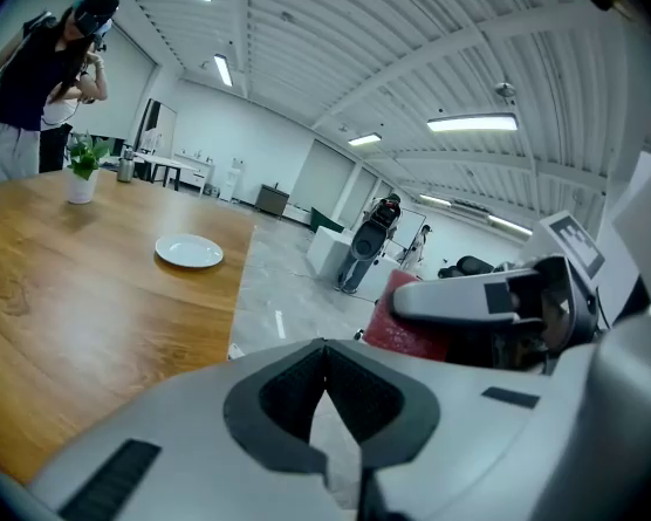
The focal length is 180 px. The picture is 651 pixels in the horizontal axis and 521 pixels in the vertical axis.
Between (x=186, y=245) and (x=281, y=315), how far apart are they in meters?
1.239

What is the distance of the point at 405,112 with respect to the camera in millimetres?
2202

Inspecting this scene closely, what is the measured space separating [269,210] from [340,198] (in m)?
2.044

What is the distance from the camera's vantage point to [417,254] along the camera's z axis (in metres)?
3.506

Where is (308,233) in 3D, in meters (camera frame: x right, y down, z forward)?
(-0.446, -0.706, 4.548)

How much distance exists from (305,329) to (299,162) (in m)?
4.333

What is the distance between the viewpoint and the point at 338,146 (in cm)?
445.0

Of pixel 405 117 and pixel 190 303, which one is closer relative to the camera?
pixel 190 303

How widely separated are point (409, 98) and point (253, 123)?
11.951ft

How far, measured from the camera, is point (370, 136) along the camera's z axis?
2984 mm

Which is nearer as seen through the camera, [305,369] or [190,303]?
[305,369]

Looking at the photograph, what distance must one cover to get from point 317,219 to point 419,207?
3243 mm

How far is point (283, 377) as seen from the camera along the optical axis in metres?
0.068

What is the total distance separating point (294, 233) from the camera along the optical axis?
3962 mm

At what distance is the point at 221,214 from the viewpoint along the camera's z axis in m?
0.652

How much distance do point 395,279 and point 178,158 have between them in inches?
206.93

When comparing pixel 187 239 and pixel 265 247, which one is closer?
pixel 187 239

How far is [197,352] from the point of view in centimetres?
17.8

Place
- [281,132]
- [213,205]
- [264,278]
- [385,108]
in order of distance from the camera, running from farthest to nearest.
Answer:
[281,132] > [385,108] > [264,278] > [213,205]

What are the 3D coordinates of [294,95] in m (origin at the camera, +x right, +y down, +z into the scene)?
(-0.648, -3.487, 2.823)

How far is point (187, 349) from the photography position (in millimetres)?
175

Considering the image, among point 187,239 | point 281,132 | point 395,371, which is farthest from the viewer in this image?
point 281,132

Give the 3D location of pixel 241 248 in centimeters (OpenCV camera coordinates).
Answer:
(-24.4, -3.3, 48.2)
